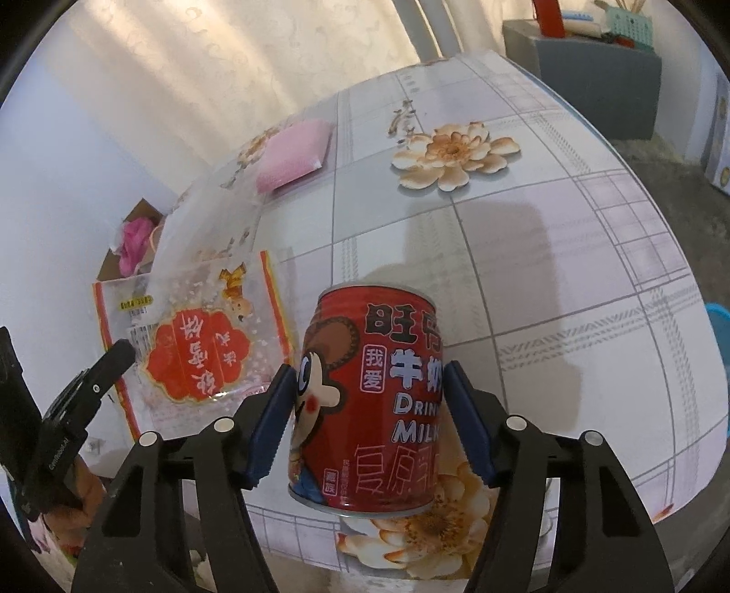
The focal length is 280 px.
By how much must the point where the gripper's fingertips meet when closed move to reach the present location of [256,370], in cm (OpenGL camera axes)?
(-7.7, -1.0, -3.8)

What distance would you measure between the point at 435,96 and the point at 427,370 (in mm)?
282

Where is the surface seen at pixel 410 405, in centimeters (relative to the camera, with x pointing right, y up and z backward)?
(1.3, -3.6, -8.9)

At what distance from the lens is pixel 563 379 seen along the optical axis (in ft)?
0.348

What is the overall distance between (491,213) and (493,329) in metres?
0.076

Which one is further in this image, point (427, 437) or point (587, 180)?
point (587, 180)

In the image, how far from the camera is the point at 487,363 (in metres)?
0.126

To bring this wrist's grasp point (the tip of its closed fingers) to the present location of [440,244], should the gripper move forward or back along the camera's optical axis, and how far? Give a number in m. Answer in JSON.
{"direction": "forward", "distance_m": 0.036}

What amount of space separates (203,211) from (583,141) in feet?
1.563

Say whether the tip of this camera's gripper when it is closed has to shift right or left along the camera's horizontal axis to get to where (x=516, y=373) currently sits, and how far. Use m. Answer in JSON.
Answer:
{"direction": "right", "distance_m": 0.068}

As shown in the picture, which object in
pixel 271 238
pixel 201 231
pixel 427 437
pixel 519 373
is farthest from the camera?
pixel 201 231

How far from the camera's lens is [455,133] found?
0.664 ft

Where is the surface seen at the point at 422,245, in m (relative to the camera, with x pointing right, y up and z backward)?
(0.031, 0.033, -0.171)

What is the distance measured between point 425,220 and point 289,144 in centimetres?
18.2

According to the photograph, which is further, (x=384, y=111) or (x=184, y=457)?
(x=384, y=111)

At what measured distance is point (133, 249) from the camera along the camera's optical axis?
851 mm

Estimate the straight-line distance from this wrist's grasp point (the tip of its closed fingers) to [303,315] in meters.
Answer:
0.076

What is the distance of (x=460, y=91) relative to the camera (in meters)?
0.224

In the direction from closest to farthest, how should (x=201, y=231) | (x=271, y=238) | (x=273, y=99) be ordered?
(x=271, y=238)
(x=201, y=231)
(x=273, y=99)

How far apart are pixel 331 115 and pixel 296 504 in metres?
0.402

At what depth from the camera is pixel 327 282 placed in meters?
0.188

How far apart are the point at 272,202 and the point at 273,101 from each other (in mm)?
826

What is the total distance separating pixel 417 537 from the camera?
99 mm

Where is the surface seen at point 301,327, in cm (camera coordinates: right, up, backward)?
(-4.7, -1.8, -18.0)

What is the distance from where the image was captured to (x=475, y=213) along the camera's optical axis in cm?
16.4

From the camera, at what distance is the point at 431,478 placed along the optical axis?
0.090m
